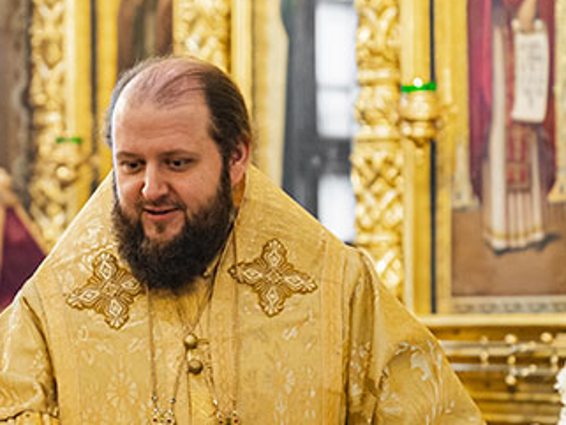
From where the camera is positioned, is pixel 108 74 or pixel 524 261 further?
pixel 108 74

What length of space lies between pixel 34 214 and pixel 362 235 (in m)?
2.41

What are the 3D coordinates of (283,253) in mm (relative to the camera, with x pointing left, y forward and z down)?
(0, 3458, 74)

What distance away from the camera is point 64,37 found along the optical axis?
1008 cm

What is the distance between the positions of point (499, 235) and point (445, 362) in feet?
16.1

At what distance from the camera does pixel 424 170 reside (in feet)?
27.5

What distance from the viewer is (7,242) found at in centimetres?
922

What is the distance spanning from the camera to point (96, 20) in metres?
10.1

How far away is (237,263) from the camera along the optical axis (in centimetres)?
344

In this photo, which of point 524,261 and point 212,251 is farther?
point 524,261

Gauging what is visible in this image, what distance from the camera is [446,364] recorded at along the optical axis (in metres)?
3.38

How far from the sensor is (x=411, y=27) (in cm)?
840

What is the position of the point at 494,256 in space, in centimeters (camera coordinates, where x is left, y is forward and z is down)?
(-90, 820, 19)

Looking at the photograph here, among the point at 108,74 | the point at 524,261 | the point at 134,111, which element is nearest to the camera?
the point at 134,111

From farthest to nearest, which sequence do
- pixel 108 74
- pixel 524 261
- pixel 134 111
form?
pixel 108 74 > pixel 524 261 > pixel 134 111

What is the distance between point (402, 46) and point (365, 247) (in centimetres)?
90

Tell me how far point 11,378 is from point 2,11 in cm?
789

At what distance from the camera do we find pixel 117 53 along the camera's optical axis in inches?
397

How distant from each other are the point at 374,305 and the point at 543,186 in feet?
15.5

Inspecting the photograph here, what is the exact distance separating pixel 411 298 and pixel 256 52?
5.71 feet

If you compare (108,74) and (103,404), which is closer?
(103,404)

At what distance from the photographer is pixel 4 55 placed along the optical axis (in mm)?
10949

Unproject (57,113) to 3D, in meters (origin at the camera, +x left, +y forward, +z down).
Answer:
(1.20, 10.04, -0.53)
